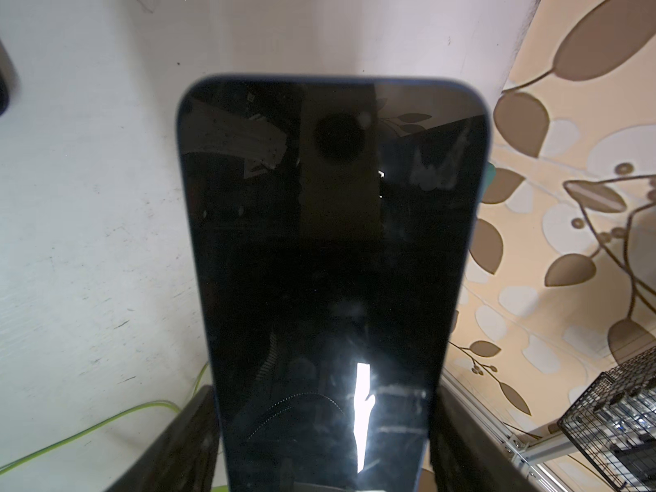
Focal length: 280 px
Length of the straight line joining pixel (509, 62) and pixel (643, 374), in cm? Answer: 40.1 cm.
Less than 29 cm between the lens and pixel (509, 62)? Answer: No.
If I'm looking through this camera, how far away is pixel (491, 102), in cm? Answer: 40.4 cm.
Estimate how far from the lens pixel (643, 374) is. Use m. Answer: 0.338 m.
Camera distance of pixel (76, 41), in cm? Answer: 10.5 cm.
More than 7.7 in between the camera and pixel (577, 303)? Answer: Yes.
